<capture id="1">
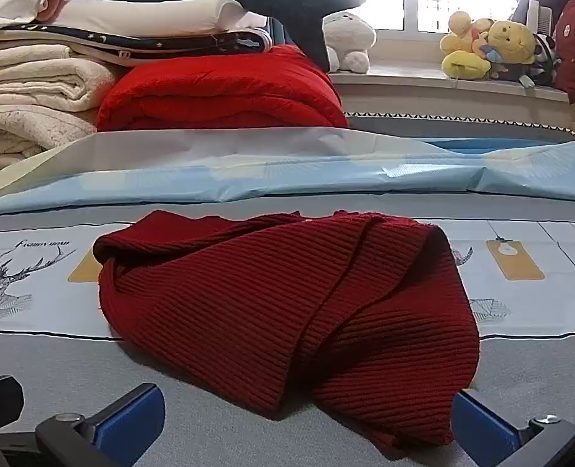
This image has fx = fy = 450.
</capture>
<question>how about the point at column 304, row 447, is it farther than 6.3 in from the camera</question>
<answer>Yes.</answer>
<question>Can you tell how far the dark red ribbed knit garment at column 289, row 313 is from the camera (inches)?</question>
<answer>15.3 in.</answer>
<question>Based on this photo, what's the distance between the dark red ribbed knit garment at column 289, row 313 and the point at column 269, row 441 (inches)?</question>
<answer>4.3 in.</answer>
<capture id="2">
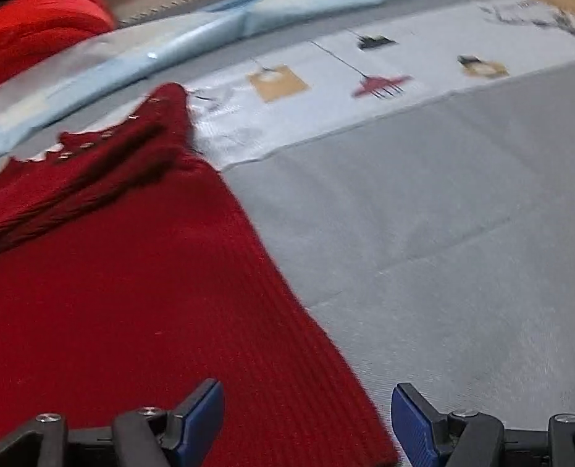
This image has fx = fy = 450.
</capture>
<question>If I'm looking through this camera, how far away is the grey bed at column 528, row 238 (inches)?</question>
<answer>11.6 in.</answer>
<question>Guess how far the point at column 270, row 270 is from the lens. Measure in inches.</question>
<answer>12.3 in.</answer>
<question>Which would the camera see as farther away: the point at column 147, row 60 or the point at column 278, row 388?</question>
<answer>The point at column 147, row 60.</answer>
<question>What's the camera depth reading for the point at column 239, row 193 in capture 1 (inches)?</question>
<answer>34.3 in.</answer>
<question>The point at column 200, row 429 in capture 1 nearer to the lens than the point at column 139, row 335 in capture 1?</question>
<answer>Yes.</answer>
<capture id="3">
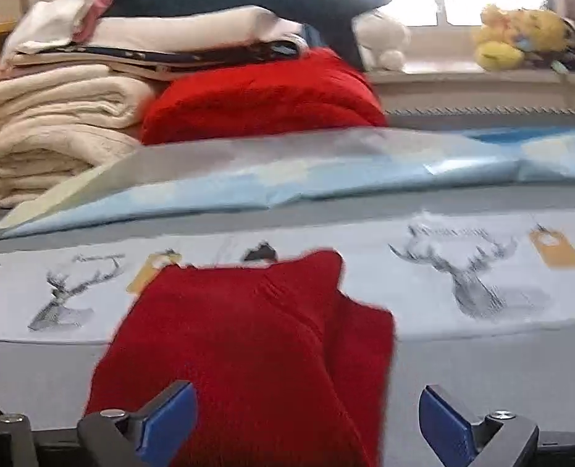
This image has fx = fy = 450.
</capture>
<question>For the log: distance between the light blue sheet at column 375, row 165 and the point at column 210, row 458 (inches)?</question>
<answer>29.7 in.</answer>
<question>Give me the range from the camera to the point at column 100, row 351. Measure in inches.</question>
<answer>21.4 in.</answer>
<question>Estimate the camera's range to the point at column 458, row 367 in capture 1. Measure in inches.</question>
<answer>13.3 in.</answer>
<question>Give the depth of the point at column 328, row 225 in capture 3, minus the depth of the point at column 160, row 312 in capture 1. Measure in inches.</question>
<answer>13.1 in.</answer>
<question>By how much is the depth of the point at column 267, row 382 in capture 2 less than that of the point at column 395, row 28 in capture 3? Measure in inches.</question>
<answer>47.1 in.</answer>
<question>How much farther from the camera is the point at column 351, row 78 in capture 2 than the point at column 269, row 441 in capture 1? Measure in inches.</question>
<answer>8.3 in.</answer>
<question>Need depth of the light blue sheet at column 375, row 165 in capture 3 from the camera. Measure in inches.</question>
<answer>37.5 in.</answer>
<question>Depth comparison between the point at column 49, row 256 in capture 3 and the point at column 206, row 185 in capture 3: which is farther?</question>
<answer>The point at column 206, row 185 in capture 3.</answer>
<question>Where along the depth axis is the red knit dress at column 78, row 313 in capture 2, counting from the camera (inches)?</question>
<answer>13.3 in.</answer>
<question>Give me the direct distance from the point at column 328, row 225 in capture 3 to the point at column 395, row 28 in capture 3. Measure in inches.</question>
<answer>39.6 in.</answer>
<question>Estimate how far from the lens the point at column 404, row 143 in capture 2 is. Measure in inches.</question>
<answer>16.6 in.</answer>
